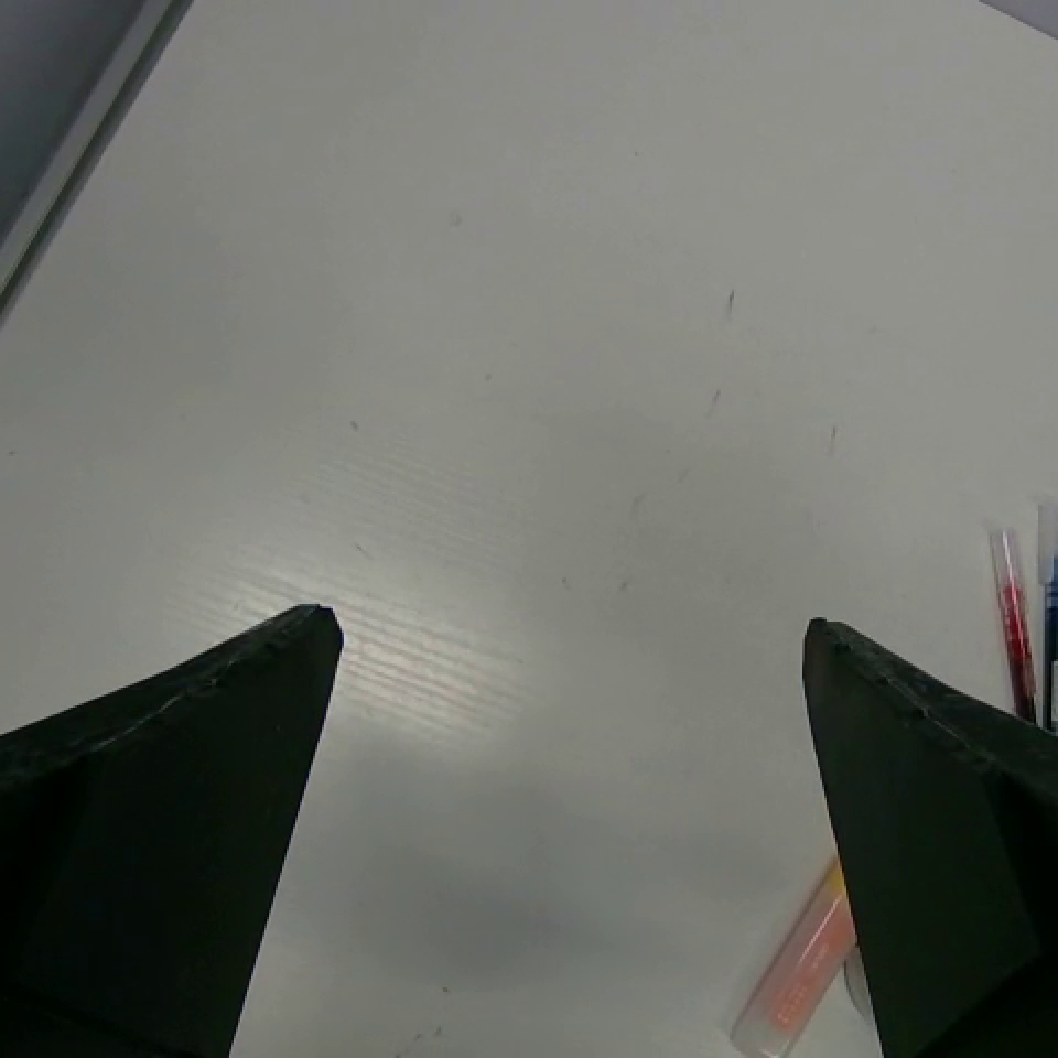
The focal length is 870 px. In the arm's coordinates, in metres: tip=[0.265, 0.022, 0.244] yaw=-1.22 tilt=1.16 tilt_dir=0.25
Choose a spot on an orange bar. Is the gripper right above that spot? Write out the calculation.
Orange bar: at (799, 966)
Where the gripper would land: (459, 716)
Gap right in the picture ≈ 0.147 m
Gap up in the picture ≈ -0.103 m
Picture right, in the arm's axes = (cos(yaw), sin(yaw)) = (cos(-1.22), sin(-1.22)) = (0.344, -0.939)
Picture up, in the arm's axes = (-sin(yaw), cos(yaw)) = (0.939, 0.344)
Move = gap right * picture right + gap up * picture up = 0.147 * (0.344, -0.939) + (-0.103) * (0.939, 0.344) = (-0.046, -0.173) m
New position = tip + move = (0.265, 0.022) + (-0.046, -0.173) = (0.219, -0.151) m
Distance to move = sqrt((-0.046)^2 + (-0.173)^2) = 0.179 m
Lined up (within 0.02 m)? 0.179 >= 0.02, so no
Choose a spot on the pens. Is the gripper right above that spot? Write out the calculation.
Pens: at (1015, 624)
Where the gripper would land: (459, 716)
Gap right in the picture ≈ 0.271 m
Gap up in the picture ≈ 0.050 m
Picture right, in the arm's axes = (cos(yaw), sin(yaw)) = (cos(-1.22), sin(-1.22)) = (0.344, -0.939)
Picture up, in the arm's axes = (-sin(yaw), cos(yaw)) = (0.939, 0.344)
Move = gap right * picture right + gap up * picture up = 0.271 * (0.344, -0.939) + 0.050 * (0.939, 0.344) = (0.140, -0.237) m
New position = tip + move = (0.265, 0.022) + (0.140, -0.237) = (0.405, -0.215) m
Distance to move = sqrt(0.140^2 + (-0.237)^2) = 0.275 m
Lined up (within 0.02 m)? 0.275 >= 0.02, so no
